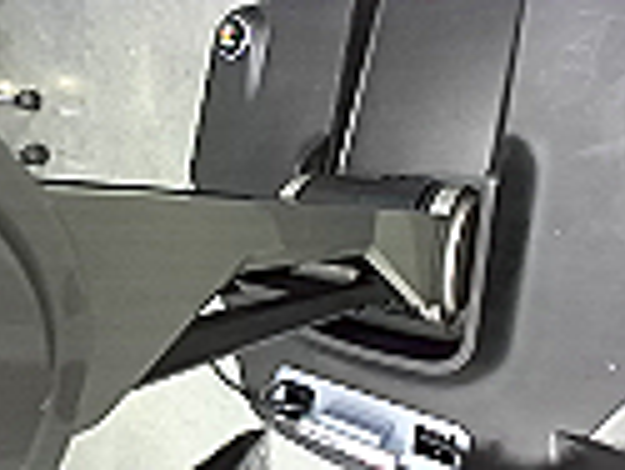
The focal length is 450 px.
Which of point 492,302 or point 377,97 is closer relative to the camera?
point 492,302

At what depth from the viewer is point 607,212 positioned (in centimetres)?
35.1

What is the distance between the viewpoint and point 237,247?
19.2 cm

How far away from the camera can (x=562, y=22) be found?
0.387m

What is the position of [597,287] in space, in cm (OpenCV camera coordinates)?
(23.1, 4.3, 34.9)

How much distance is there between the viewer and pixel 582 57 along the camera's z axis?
37.4cm

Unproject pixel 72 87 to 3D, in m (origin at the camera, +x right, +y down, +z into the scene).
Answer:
(-0.685, -0.425, 1.358)

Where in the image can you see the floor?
(112,122)

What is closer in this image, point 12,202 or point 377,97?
point 12,202

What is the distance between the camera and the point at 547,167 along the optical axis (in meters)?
0.376

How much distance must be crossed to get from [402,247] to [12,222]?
9.52 inches

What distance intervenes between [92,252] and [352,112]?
0.441 m

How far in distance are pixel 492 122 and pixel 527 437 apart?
29.4 cm

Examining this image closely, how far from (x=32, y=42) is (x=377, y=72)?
1393 millimetres

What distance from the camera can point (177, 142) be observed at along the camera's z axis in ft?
3.668

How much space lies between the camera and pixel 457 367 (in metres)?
0.381

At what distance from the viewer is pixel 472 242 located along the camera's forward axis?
369mm

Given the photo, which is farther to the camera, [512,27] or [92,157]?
[92,157]
